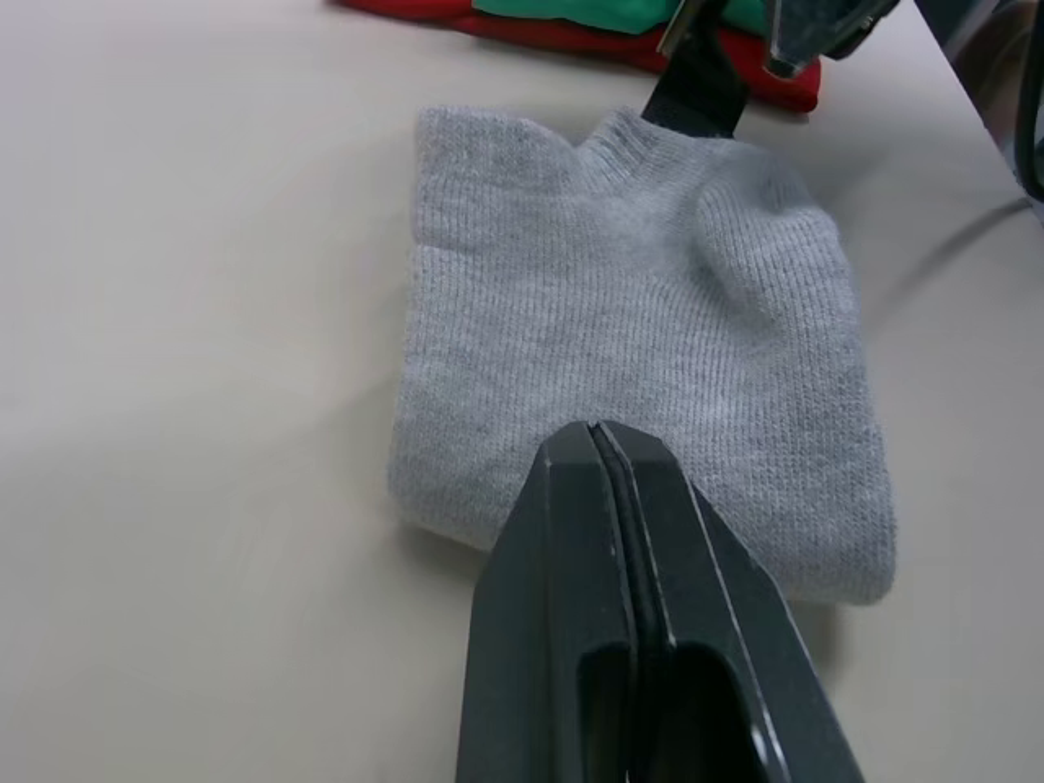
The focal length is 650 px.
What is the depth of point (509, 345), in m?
0.112
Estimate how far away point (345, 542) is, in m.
0.102
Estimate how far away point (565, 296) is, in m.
0.120
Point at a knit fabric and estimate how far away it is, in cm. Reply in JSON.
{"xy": [646, 278], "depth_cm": 12.8}
